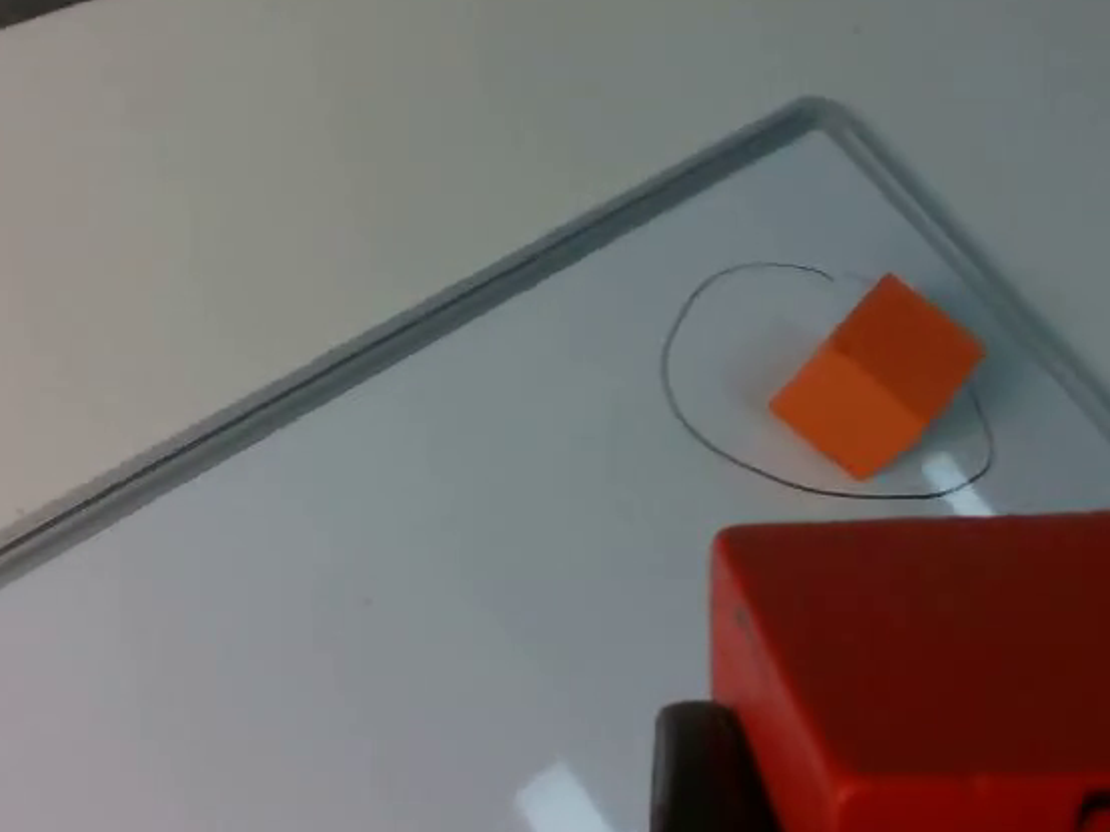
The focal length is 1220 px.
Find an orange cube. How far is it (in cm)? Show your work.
Pixel: (894, 363)
Opposite edges: (817, 449), (941, 312)
Apparent size = sqrt((941 - 817)**2 + (449 - 312)**2) = 185 px
True size ~ 7.1 cm
Depth = focal length * true size / apparent size = 1220 * 7.1 / 185 = 46.8 cm
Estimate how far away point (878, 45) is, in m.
0.637
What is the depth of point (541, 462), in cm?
46.9
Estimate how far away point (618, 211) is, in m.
0.535
